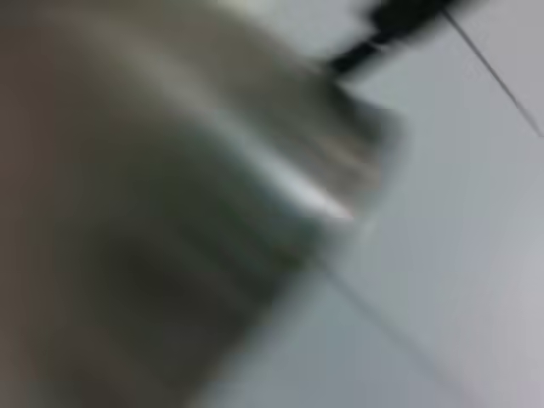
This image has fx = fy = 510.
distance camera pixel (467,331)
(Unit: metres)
0.795 m
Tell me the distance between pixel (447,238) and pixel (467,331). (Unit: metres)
0.145 m
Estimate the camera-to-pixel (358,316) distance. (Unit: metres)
0.808 m
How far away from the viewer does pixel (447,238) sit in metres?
0.807 m
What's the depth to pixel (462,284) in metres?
0.791 m
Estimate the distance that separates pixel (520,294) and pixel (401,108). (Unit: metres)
0.331 m
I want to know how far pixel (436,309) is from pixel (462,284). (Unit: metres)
0.056 m
